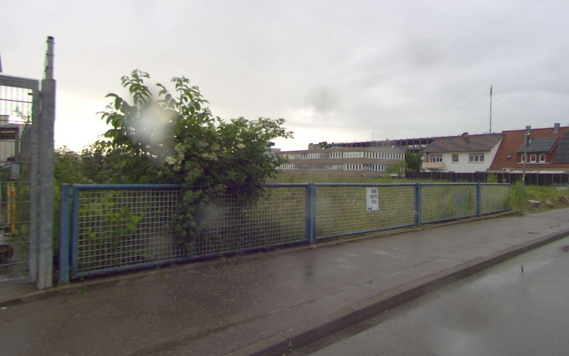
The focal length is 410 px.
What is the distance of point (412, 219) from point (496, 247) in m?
2.74

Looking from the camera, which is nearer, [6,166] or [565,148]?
[6,166]

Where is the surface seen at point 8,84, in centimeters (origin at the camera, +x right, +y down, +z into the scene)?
(-275, -90, 387)

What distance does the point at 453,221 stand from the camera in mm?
11773

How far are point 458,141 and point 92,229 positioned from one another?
75.0m

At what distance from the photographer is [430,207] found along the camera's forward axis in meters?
11.1

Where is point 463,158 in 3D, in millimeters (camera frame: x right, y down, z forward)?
(28805, -3059, 69313)

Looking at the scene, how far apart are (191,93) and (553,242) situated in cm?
867

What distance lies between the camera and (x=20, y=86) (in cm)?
399

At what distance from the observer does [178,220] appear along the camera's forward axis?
17.6 feet

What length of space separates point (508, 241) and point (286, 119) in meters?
5.48

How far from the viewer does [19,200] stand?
13.2 ft

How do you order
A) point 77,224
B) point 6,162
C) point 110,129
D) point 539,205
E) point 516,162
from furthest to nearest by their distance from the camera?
point 516,162 → point 539,205 → point 110,129 → point 77,224 → point 6,162

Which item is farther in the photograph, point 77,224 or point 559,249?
point 559,249

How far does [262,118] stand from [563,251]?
657 centimetres

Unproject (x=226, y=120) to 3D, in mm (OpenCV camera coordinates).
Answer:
(-872, -828, 6090)

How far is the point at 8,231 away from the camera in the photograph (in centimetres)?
387

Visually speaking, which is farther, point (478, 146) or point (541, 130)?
point (478, 146)

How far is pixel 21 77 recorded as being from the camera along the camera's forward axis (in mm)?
3963

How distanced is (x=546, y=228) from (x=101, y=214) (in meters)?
11.2

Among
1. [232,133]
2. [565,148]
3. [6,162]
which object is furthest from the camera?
[565,148]

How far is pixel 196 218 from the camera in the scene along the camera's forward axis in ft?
18.2

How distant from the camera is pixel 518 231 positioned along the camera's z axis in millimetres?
10442
